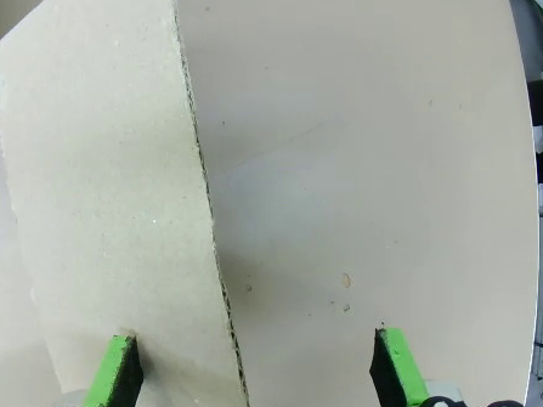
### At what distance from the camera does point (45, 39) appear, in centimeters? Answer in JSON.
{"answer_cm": 12.9}

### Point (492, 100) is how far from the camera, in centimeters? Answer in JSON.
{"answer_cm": 36.3}

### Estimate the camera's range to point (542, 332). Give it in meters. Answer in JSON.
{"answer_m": 1.383}

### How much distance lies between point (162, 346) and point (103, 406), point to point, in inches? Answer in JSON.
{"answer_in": 1.2}

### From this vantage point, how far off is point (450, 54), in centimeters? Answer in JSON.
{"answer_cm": 34.9}

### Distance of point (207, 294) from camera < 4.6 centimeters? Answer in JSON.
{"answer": false}

